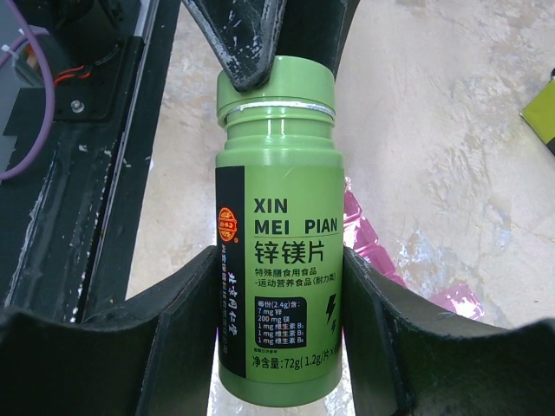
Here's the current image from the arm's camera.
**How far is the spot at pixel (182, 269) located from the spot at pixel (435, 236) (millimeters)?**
264 mm.

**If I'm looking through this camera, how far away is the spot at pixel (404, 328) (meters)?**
0.069 m.

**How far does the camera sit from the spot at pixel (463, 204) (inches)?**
12.7 in.

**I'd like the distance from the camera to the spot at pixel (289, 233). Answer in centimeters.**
10.9 cm.

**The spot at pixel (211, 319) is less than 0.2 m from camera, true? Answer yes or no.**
Yes.

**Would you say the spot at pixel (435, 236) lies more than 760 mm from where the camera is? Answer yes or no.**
No.

